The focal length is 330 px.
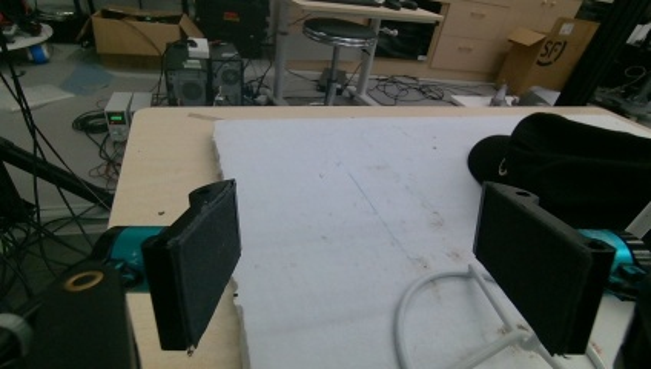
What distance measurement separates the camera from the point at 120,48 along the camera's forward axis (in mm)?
2082

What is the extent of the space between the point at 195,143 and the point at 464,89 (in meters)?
2.942

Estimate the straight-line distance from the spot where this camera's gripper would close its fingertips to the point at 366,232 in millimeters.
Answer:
179

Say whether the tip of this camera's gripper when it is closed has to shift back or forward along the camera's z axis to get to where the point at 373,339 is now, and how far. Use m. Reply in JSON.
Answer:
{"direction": "forward", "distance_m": 0.095}

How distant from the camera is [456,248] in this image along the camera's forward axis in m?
0.287

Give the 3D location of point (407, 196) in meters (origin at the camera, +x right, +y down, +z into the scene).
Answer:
(0.086, 0.013, 0.341)

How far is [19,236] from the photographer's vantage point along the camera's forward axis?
877 mm

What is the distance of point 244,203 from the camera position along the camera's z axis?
0.295 metres

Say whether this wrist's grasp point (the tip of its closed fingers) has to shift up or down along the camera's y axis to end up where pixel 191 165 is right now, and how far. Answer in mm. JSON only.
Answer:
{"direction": "up", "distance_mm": 26}

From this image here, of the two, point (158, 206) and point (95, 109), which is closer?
point (158, 206)

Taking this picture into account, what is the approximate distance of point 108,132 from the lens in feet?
4.940

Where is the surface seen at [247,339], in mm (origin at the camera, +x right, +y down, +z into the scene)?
(-45, 92, 196)

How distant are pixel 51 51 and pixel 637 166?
9.762ft

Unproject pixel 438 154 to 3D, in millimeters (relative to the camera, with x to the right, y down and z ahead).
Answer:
(146, -37, 425)

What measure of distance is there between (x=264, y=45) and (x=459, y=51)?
5.584ft

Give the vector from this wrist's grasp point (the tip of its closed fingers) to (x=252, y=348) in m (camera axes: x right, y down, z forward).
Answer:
(-0.052, 0.089, 0.079)

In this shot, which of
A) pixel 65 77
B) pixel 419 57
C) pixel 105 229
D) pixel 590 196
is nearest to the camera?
pixel 590 196

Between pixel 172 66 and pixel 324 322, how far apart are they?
1.409 meters

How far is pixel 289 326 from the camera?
20.6cm

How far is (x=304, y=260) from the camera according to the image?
252mm

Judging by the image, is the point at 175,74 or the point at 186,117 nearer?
the point at 186,117

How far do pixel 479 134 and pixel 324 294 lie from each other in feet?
1.266

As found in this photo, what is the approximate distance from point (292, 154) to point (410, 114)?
0.256m

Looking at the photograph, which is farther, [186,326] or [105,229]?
[105,229]

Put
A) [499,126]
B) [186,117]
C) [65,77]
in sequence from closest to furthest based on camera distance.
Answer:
1. [186,117]
2. [499,126]
3. [65,77]

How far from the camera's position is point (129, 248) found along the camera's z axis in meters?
0.072

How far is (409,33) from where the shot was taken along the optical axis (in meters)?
2.831
